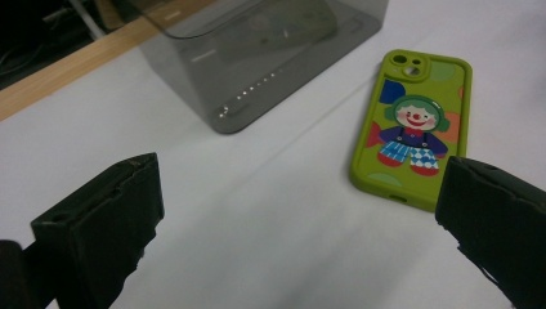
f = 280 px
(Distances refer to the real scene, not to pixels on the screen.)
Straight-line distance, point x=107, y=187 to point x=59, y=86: 33.8 centimetres.
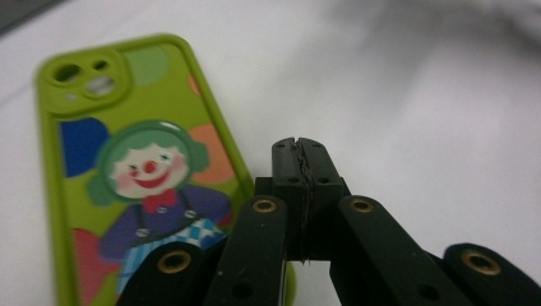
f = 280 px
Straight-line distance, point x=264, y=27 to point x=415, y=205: 14.0 centimetres.
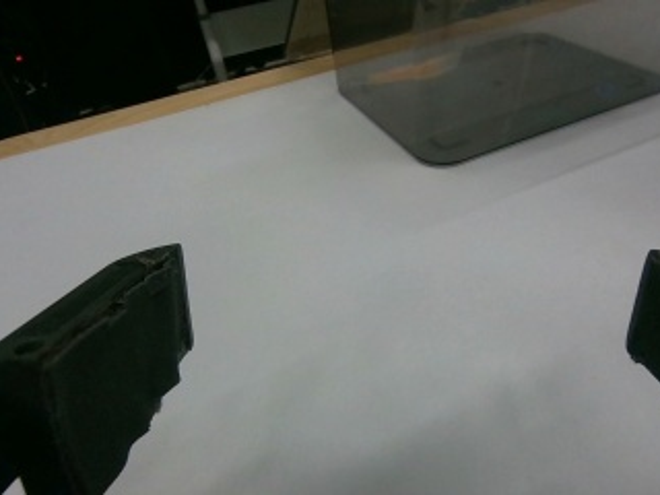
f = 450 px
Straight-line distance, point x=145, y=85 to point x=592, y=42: 152.9 centimetres.
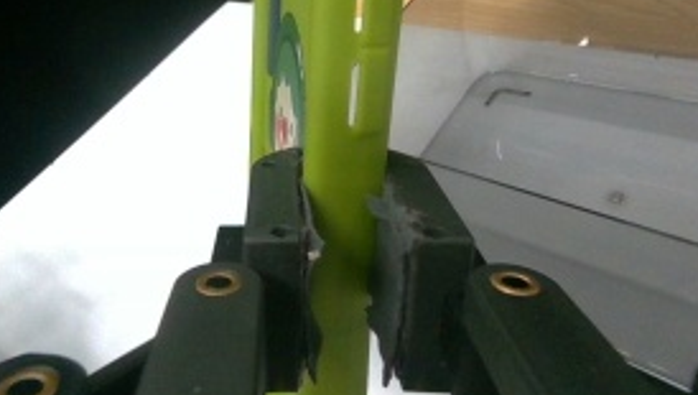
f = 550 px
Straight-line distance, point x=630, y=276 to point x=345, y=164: 23.8 centimetres.
